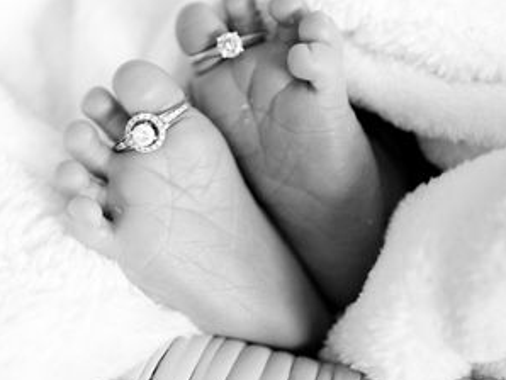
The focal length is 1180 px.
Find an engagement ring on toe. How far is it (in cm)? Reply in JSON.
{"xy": [150, 129], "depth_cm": 25.9}
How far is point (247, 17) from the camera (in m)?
0.28
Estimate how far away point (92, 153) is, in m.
0.26
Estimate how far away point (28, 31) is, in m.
0.31
